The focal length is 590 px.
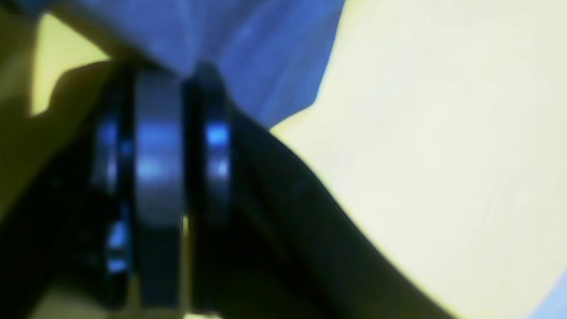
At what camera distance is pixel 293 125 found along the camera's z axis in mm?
145

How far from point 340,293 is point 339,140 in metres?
0.093

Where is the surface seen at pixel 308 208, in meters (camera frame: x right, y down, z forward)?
(0.003, 0.006, 0.081)

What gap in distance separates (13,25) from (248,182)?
0.151 ft

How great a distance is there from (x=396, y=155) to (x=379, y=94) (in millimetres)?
24

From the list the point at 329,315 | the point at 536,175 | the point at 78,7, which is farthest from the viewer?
the point at 536,175

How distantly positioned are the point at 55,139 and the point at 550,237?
22.7cm

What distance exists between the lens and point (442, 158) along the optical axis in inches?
7.58

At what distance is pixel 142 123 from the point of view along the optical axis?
90 mm

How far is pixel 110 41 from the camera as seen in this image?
10.1cm

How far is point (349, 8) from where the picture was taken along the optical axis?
13.7cm

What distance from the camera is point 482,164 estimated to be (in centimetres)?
20.9

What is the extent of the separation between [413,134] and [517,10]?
47 mm

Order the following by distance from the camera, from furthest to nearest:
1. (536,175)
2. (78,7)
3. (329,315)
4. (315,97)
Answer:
1. (536,175)
2. (315,97)
3. (78,7)
4. (329,315)

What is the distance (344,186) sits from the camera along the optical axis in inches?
6.62

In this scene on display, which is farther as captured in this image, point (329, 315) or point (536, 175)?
point (536, 175)

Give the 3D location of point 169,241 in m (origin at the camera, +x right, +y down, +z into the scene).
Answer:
(-0.018, 0.013, 0.094)

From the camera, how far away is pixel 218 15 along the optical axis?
11.3cm

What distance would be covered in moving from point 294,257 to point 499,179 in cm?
16.3

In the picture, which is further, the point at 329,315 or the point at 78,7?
the point at 78,7

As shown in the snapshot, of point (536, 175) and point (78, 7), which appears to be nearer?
point (78, 7)

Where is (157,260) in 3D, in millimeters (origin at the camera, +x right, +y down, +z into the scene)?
(-21, 16, 95)

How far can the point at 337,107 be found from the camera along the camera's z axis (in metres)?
0.153
